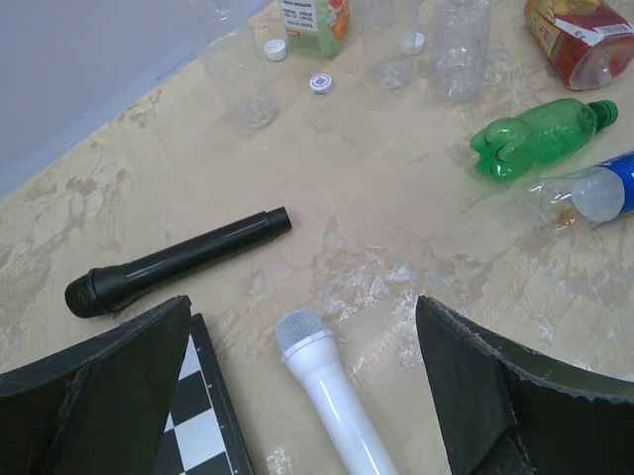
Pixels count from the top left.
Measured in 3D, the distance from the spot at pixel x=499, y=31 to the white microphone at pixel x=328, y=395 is 518 mm.
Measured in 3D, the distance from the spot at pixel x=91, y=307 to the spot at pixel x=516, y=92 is 528 mm.
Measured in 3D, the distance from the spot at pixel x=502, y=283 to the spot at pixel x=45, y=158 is 605 mm.
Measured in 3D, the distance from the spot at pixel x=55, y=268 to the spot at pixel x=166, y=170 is 171 mm.
